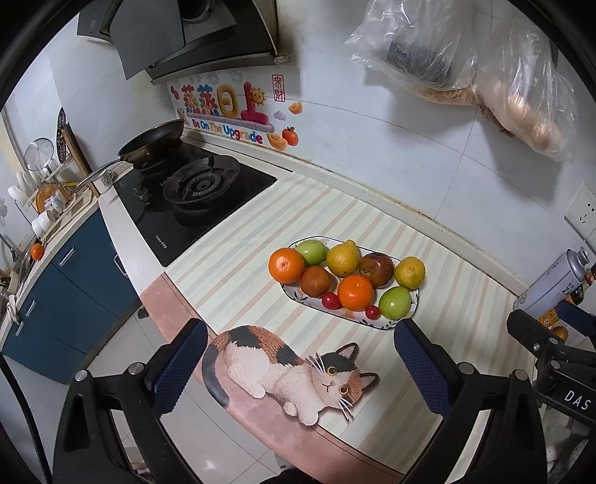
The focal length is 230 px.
- For this image, is the camera closer to the surface at (313, 337) or not, when compared with the surface at (422, 256)? (Y/N)
- Y
- Now find how far the surface at (243, 158) is from the surface at (126, 219). [inches]
- I'd say 18.5 in.
- Estimate how far from the lens the surface at (171, 272) is. [inches]
- It's roughly 18.5 in from the lens.
- Estimate how far from the lens the surface at (243, 158) is. [inches]
- I'd say 29.5 in.
- In this picture, how far from the camera is the surface at (126, 219), in inches?
- About 23.7 in from the camera.
